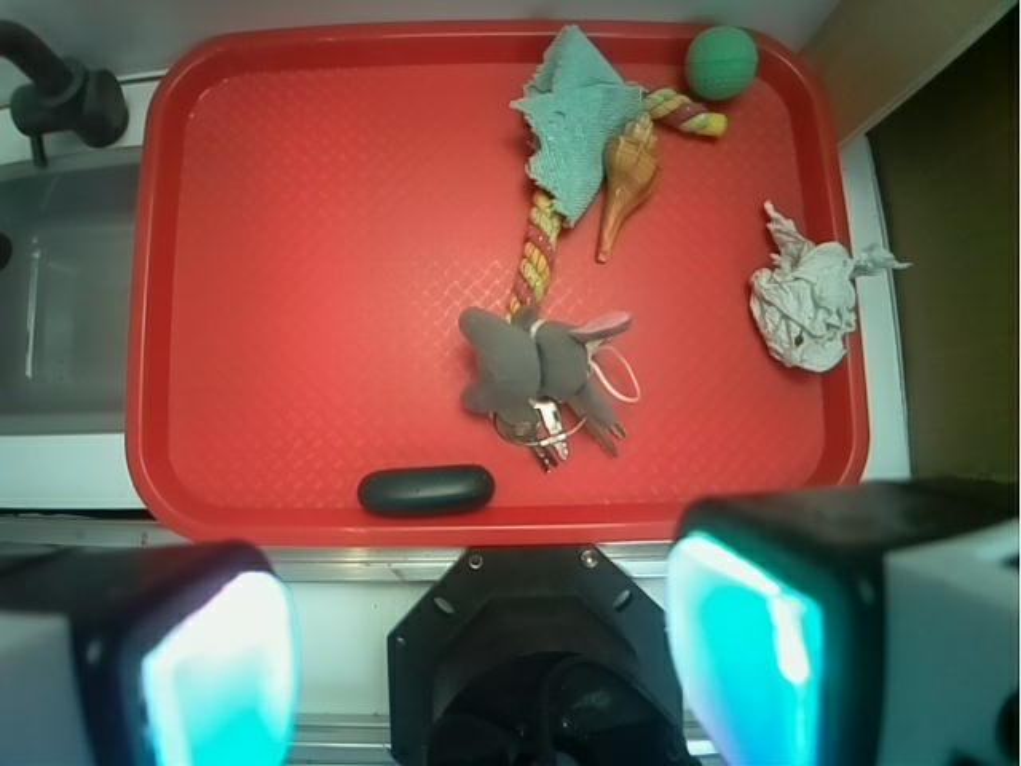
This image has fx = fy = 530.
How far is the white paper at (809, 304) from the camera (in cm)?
28.9
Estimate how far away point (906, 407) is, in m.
0.307
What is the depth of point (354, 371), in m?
0.299
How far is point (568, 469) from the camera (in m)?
0.296
